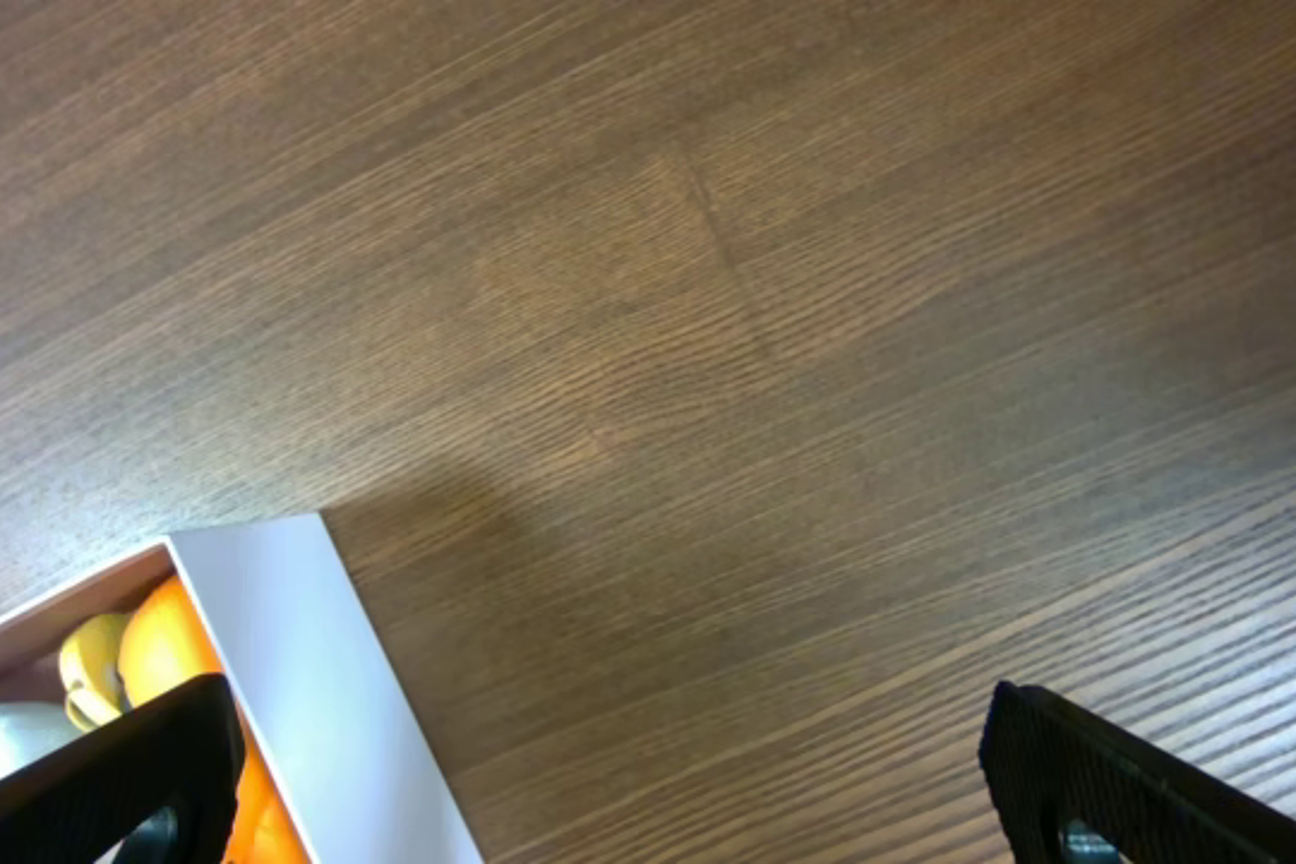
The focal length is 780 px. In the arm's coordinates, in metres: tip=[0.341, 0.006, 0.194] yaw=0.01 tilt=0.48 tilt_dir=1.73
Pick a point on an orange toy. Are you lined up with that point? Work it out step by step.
Orange toy: at (166, 649)
Going straight down, the gripper lands at: (673, 545)
Gap right in the image ~ -0.164 m
Gap up in the image ~ -0.031 m
Image right, in the arm's axes = (cos(yaw), sin(yaw)) = (cos(0.01), sin(0.01)) = (1.000, 0.010)
Image up, in the arm's axes = (-sin(yaw), cos(yaw)) = (-0.010, 1.000)
Move = gap right * image right + gap up * image up = -0.164 * (1.000, 0.010) + (-0.031) * (-0.010, 1.000) = (-0.164, -0.033) m
Goal = tip + move = (0.341, 0.006) + (-0.164, -0.033) = (0.177, -0.027) m
Length of the move = sqrt((-0.164)**2 + (-0.033)**2) = 0.167 m
Lined up (within 0.02 m)? 0.167 >= 0.02, so no
